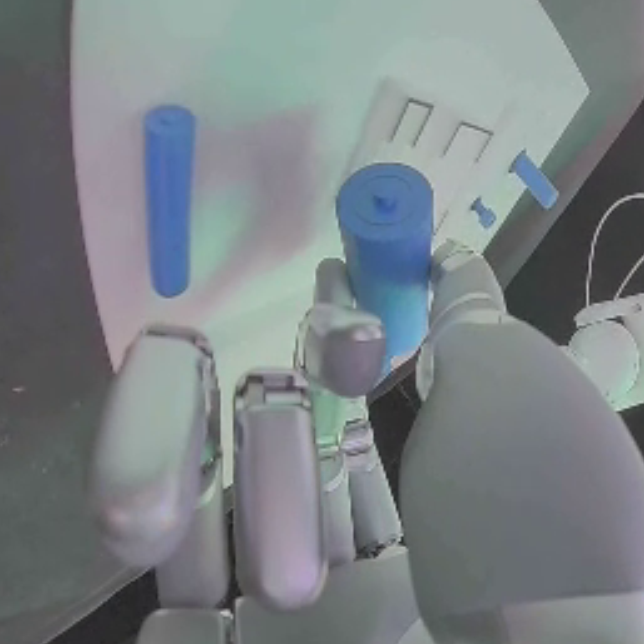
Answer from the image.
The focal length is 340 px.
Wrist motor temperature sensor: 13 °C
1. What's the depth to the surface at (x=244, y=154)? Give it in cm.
The depth of the surface at (x=244, y=154) is 11.6 cm.
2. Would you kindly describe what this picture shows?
A grey robotic hand grips a blue cylinder above a pale surface, where another long blue cylinder, some smaller blue pieces and a light panel with rectangular outlines can be seen.
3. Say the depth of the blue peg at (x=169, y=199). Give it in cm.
The depth of the blue peg at (x=169, y=199) is 9.2 cm.
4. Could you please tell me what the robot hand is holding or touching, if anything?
A blue cylinder
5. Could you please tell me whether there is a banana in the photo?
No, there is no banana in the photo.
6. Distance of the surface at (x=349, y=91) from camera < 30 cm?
Yes.
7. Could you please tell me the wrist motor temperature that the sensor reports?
The wrist motor temperature is 13 °C.
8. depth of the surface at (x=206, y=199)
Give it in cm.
The camera depth at the surface at (x=206, y=199) is 11.9 cm.
